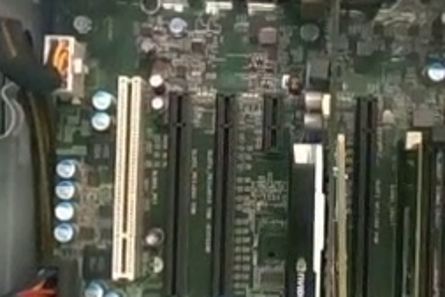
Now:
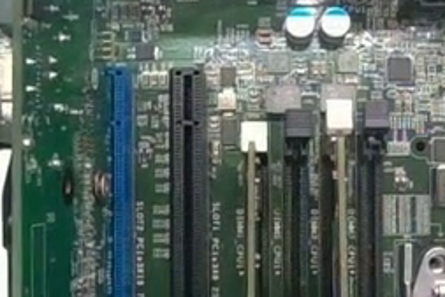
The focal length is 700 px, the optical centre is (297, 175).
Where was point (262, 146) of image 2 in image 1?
[418, 147]
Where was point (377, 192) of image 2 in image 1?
out of view
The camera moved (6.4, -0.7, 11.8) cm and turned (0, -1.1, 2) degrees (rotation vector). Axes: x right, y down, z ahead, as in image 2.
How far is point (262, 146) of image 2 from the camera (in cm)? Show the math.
In image 1: (418, 147)
Lens distortion: small
With the camera's turn undone = (418, 147) rotated by (0, 1.1, -2) degrees = (431, 142)
Parallax in x = 431 - 262 = 169 px
Pixels from centre = 431 - 297 = 134 px
Depth = (focal length · move right - pixels from centre · move ahead) / parallax = (700 · 6.4 - 134 · 11.8) / 169 = (4480 - 1581.2) / 169 = 2898.8 / 169 = 17.2 cm
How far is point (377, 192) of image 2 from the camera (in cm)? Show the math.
In image 1: out of view, so can't triangulate
Estimated depth ≈ 18.9 cm
